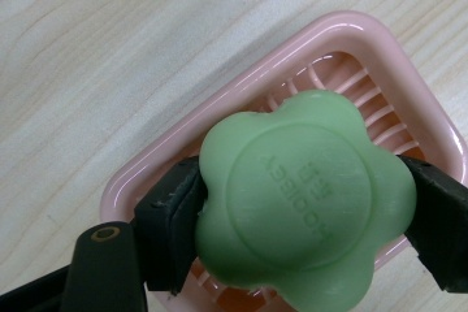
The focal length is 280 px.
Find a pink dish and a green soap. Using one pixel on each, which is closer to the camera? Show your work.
Pink dish: pixel (343, 56), depth ≈ 11.4 cm
Green soap: pixel (311, 202), depth ≈ 7.0 cm
Compare the depths: 7.0 < 11.4
Answer: green soap
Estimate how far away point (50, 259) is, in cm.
12.7
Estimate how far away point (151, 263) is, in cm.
6.8
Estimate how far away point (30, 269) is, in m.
0.127
